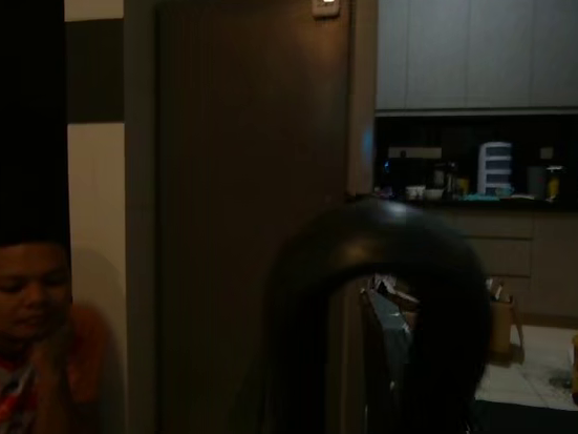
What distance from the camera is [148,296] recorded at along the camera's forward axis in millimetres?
1081

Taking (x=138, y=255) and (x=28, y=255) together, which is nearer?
(x=28, y=255)

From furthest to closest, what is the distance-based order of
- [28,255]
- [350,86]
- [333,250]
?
[350,86]
[28,255]
[333,250]

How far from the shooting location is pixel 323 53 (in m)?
0.957

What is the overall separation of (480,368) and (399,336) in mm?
19

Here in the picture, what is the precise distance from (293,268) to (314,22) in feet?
3.287

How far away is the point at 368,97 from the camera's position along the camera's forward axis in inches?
37.41

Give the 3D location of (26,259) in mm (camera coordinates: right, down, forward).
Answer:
(-472, 75, 760)

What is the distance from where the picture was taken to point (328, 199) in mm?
980

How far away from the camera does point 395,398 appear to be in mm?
78

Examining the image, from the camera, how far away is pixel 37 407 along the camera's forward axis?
827 millimetres

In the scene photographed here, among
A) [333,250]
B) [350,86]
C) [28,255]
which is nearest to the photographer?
[333,250]

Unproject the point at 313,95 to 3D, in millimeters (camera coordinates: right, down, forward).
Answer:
(55, -281, 969)

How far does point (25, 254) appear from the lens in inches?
29.95

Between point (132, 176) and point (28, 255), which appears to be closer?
point (28, 255)

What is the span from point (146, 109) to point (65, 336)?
0.544 m

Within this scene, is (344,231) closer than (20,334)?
Yes

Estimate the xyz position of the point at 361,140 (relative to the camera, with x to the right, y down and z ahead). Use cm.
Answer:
(16.4, -17.4, 95.6)

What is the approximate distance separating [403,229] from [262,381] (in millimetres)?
34

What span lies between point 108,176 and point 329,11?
63.2cm

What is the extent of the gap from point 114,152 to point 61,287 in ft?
1.082

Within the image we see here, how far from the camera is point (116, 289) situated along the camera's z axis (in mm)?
1001

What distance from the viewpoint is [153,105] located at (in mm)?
1057
